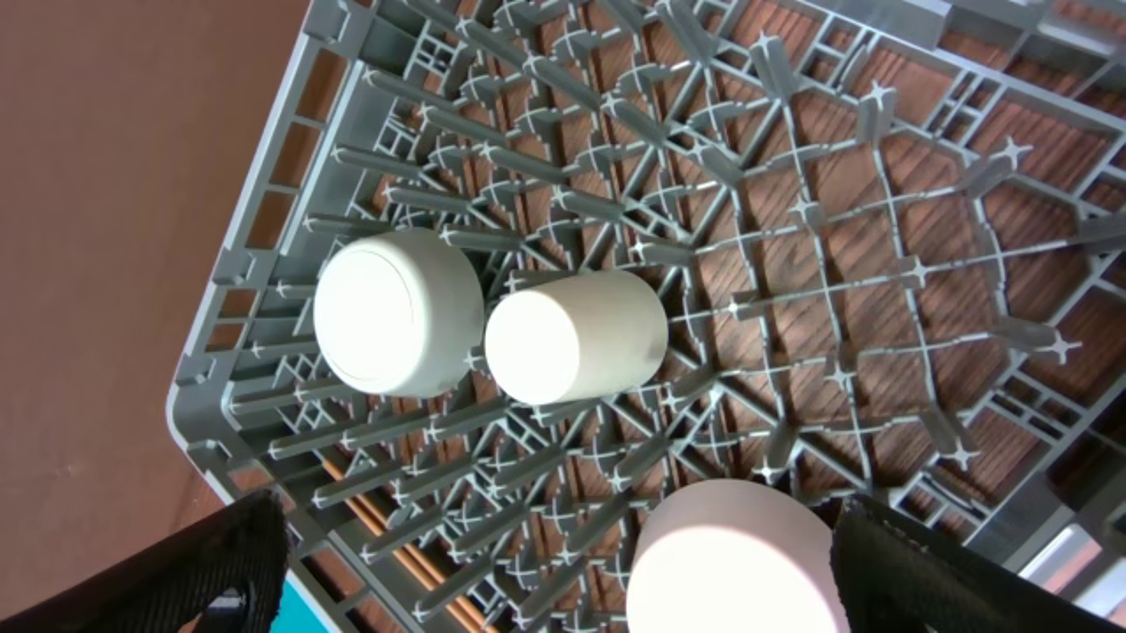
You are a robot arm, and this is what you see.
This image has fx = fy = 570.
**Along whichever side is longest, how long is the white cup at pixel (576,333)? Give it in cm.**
10.3

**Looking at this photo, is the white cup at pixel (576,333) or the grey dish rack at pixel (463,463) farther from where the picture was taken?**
grey dish rack

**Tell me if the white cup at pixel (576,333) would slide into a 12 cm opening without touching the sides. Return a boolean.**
True

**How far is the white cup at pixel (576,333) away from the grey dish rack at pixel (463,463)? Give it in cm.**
19.5

